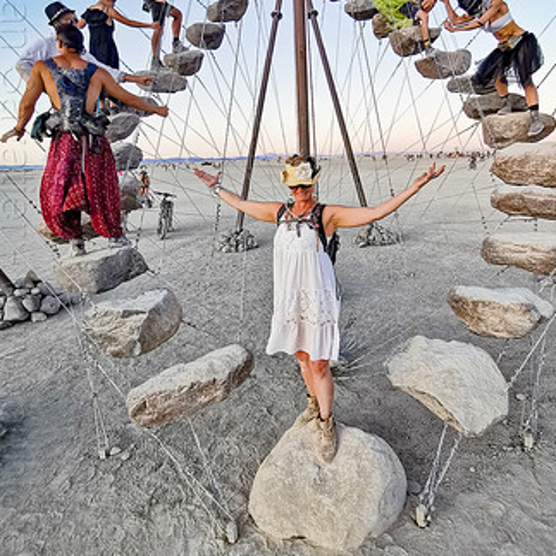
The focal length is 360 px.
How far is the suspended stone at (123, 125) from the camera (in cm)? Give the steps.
Edges: (107, 125), (138, 125)
Actual span ≈ 28.8 cm
Span in the image = 138 − 107 = 31 px
Distance = focal length × actual span / span in the image = 360 × 28.8 / 31 = 334.5 cm
